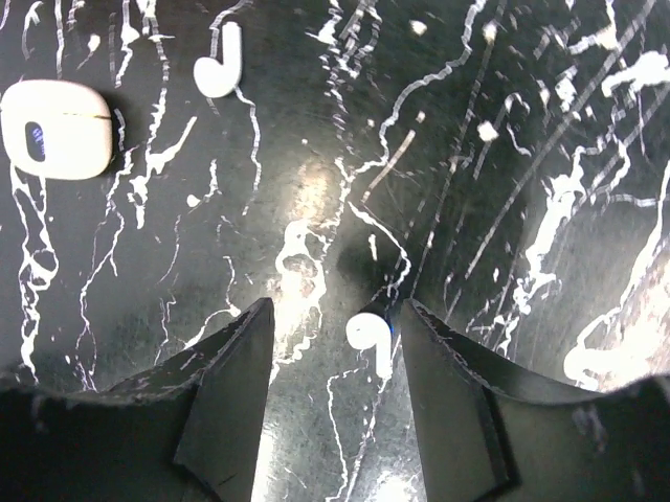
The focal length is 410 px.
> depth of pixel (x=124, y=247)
About 21.5 centimetres.
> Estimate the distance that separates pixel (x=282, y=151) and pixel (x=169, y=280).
About 9.1 centimetres.
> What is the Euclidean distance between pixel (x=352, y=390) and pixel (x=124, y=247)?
About 13.9 centimetres.
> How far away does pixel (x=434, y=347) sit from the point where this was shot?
About 9.7 centimetres.
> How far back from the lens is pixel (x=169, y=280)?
About 21.1 centimetres.
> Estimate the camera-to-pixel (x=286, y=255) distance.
About 19.1 centimetres.
